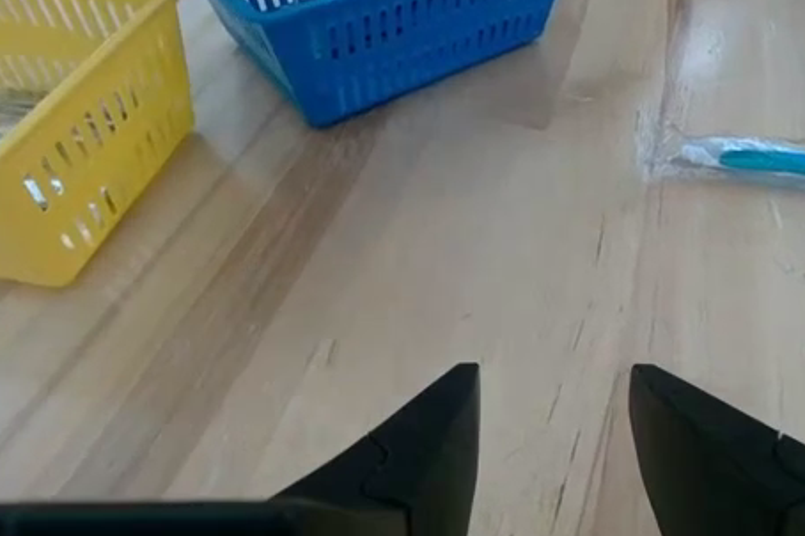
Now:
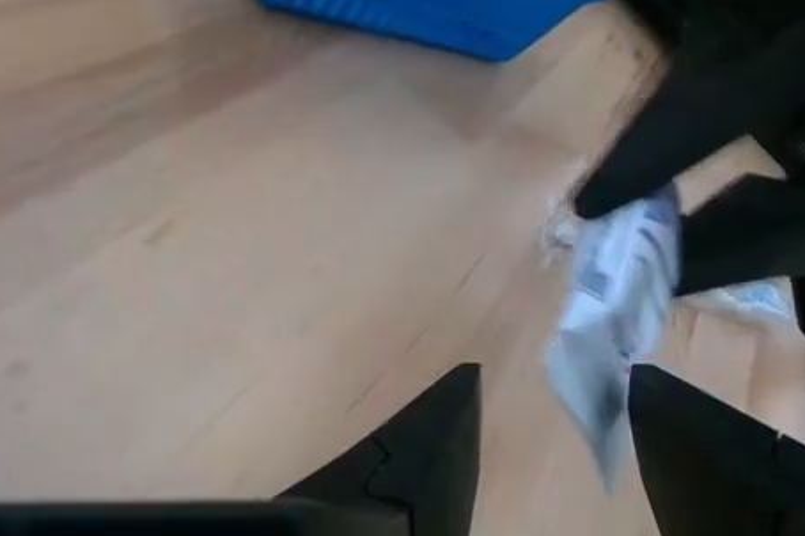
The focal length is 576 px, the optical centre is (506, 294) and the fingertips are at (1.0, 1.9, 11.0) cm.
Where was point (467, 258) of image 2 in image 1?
[590, 231]
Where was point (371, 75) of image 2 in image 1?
[431, 126]
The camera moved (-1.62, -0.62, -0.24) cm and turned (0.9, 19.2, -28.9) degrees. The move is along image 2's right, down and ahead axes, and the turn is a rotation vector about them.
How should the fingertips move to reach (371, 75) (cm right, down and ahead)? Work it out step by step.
Same point in image 1: (431, 126)
Lens distortion: small
Corrected for the turn = (431, 126) rotated by (-0.9, -19.2, 28.9) degrees = (328, 56)
Disparity in x = 328 − 371 = -43 px
Pixels from centre = 328 − 506 = -178 px
Depth = (focal length × move right − pixels from centre × move ahead) ÷ disparity = (576 × (-1.62) − (-178) × (-0.24)) ÷ (-43) = (-933.12 − 42.72) ÷ (-43) = -975.84 ÷ (-43) = 22.7 cm
Right of the camera = (x − centre x) × depth ÷ focal length = (371 − 506) × 22.7 ÷ 576 = -5.3 cm
Down from the camera = (y − centre y) × depth ÷ focal length = (75 − 294) × 22.7 ÷ 576 = -8.6 cm
From the fingertips = (right, down, depth) − fingertips = (-5.3, -8.6, 22.7) − (1.0, 1.9, 11.0) = (-6.3, -10.5, 11.7) cm
Between the fingers? no
